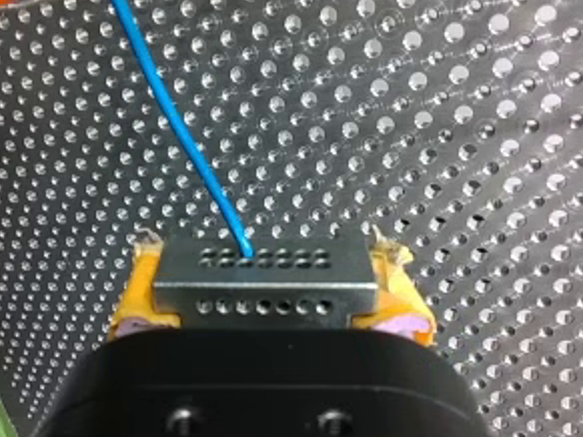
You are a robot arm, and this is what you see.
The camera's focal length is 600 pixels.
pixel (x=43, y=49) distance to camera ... 15.4in.
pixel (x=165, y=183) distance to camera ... 15.8in.
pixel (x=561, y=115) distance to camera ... 11.6in.
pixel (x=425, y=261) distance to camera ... 13.9in.
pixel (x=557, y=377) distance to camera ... 14.0in.
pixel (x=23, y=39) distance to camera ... 15.5in.
